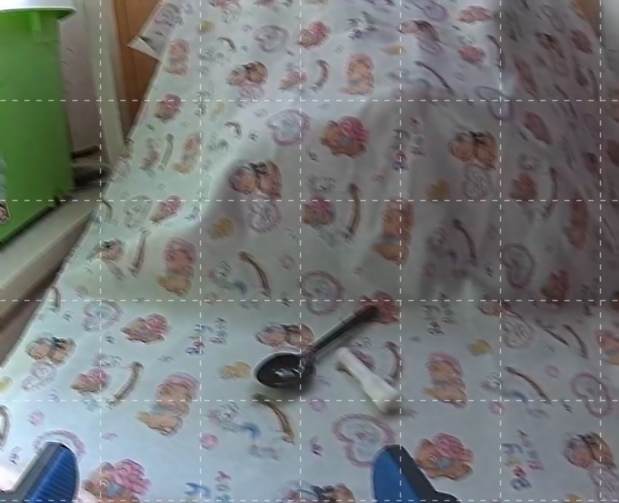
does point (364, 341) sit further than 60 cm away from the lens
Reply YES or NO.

NO

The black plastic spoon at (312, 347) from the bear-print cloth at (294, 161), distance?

13.4 cm

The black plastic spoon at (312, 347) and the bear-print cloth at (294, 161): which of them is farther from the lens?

the bear-print cloth

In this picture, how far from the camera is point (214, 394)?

23.2 cm

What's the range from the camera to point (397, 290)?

31.8 cm

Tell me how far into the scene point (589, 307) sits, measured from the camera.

32.6 cm

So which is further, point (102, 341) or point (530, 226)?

point (530, 226)

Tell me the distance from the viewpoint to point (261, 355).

26.6 cm

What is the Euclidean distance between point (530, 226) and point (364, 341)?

17.1 cm

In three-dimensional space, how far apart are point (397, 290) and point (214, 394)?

15.8 cm

